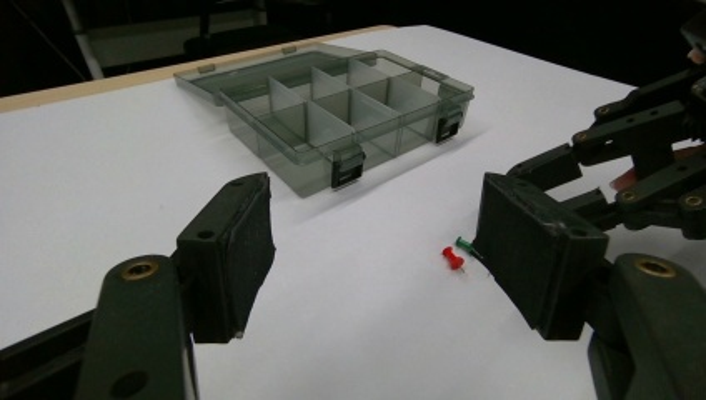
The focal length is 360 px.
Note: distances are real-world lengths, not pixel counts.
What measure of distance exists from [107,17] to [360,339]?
5.704 ft

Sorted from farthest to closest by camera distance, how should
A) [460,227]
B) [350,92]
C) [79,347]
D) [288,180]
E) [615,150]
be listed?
[350,92] > [288,180] > [460,227] > [615,150] > [79,347]

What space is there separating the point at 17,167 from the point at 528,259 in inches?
14.49

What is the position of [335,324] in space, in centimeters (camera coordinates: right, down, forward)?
(-0.9, 6.5, 19.1)

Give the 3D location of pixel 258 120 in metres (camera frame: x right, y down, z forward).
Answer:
(-0.071, -0.060, 0.274)

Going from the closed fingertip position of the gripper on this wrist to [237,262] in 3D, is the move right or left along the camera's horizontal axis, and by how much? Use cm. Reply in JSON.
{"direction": "left", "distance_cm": 3.0}

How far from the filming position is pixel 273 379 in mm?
168

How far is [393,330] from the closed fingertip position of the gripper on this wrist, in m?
0.110

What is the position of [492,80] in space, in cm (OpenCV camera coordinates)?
(18.1, -15.6, 46.9)

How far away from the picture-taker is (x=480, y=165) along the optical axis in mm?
313

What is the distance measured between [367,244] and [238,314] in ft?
0.531

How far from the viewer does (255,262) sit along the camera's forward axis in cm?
9.0

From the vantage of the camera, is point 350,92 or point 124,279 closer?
point 124,279

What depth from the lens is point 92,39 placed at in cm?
139.5

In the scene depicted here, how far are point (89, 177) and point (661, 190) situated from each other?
36.2 centimetres

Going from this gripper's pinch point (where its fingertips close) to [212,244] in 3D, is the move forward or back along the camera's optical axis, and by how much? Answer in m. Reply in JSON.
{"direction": "back", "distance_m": 0.038}

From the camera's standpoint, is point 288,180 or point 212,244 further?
point 288,180

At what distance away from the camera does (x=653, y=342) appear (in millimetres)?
53

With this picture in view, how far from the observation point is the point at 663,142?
190mm

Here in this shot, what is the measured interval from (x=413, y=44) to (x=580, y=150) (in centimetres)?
42.7

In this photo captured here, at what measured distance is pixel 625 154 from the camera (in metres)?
0.202

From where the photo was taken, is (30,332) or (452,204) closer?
(30,332)

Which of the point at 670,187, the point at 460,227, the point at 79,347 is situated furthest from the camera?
the point at 460,227

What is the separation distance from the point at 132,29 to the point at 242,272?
1.787 meters

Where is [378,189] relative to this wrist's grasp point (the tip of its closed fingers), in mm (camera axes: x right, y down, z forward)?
(15, -4, 173)

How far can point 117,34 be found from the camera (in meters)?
1.439

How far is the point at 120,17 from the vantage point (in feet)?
4.679
